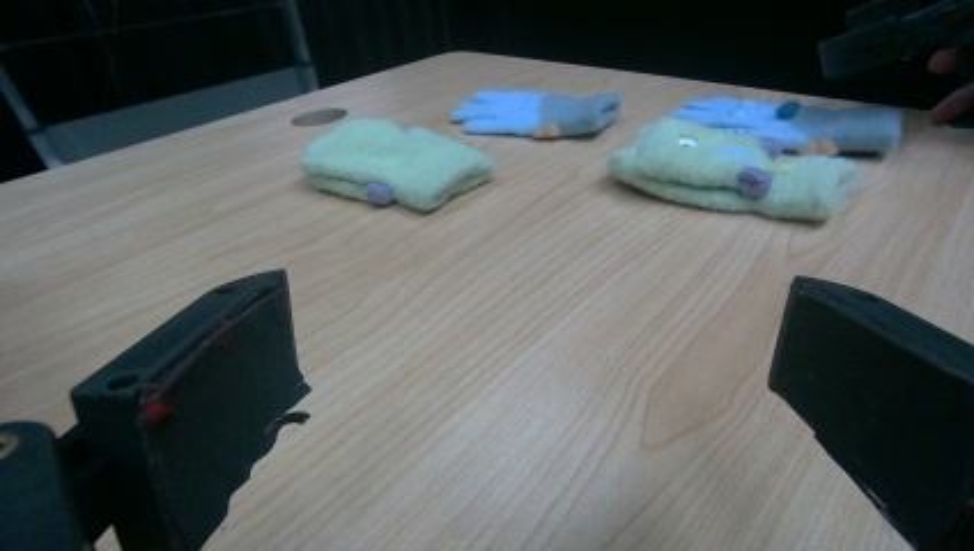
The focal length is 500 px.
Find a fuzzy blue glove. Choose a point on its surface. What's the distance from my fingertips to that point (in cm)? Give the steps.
Where the fingertips would meet: at (529, 309), depth ≈ 11.4 cm
Fuzzy blue glove: at (543, 115), depth ≈ 36.7 cm
Ahead = object depth - fingertip depth = 36.7 - 11.4 = 25.3 cm
Right of the fingertips ≈ 3.2 cm
Down from the fingertips ≈ -12.6 cm
Straight-line distance = √(ahead² + right² + down²) = √(25.3² + 3.2² + (-12.6)²) = 28.4 cm
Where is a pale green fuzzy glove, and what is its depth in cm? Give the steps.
Position in the image: (377, 164)
Edges: (308, 147), (479, 183)
Size in pixels = √((479 - 308)² + (183 - 147)²) = 175 px
True size ≈ 11.0 cm
Depth = focal length × true size / size in pixels = 500 × 11.0 / 175 = 31.4 cm
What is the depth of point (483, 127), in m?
0.38
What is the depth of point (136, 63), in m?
1.39
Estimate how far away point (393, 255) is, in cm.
24.6
